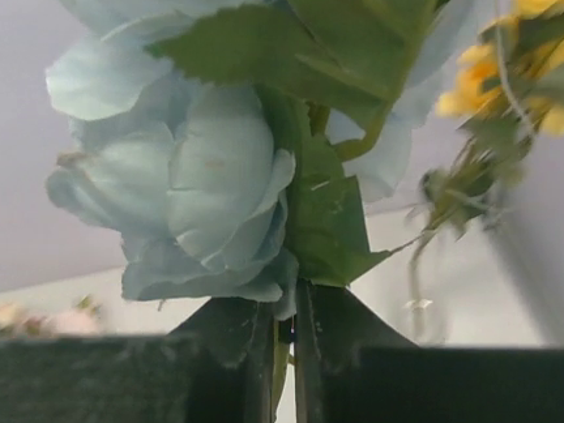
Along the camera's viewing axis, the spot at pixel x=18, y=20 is 20 inches out.
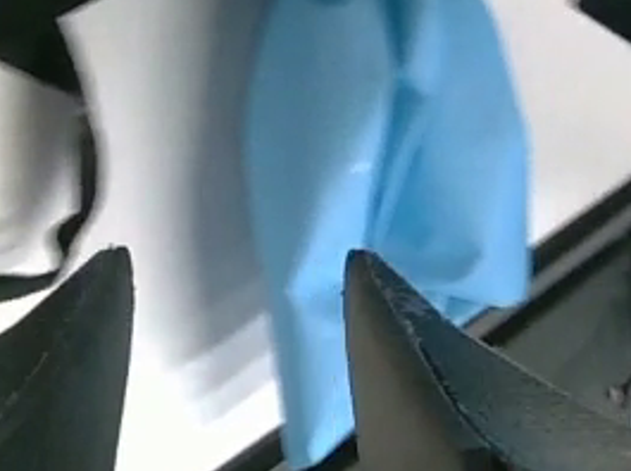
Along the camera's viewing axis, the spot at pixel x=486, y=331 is 16 inches out.
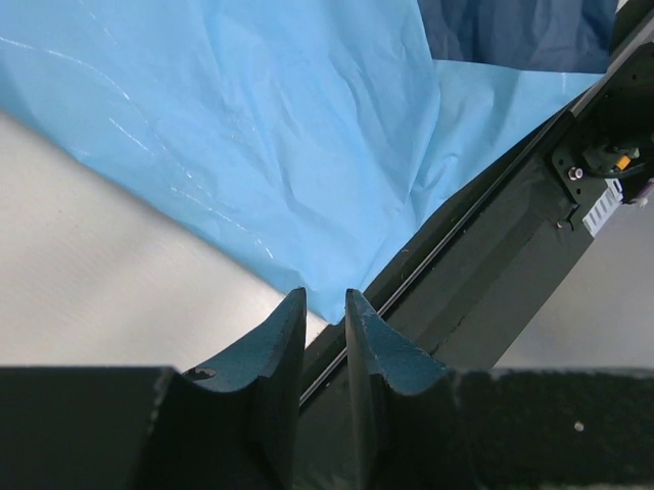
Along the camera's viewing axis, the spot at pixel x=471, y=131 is 13 inches out.
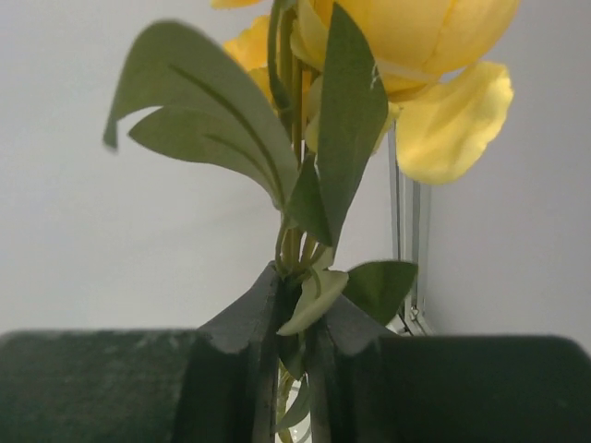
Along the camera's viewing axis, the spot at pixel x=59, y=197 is 12 inches out.
